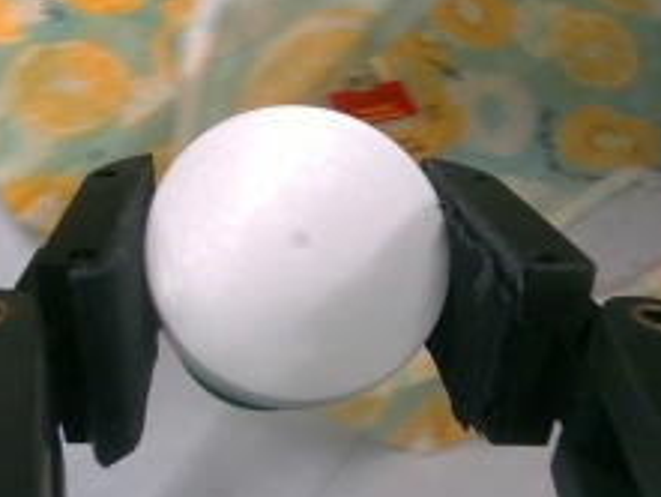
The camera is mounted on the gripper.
which is deeper the small white ball-topped bottle located at (294, 273) or pixel (456, 97) Pixel (456, 97).
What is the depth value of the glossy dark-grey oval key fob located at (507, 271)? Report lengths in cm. No glossy dark-grey oval key fob in view, so I can't say.
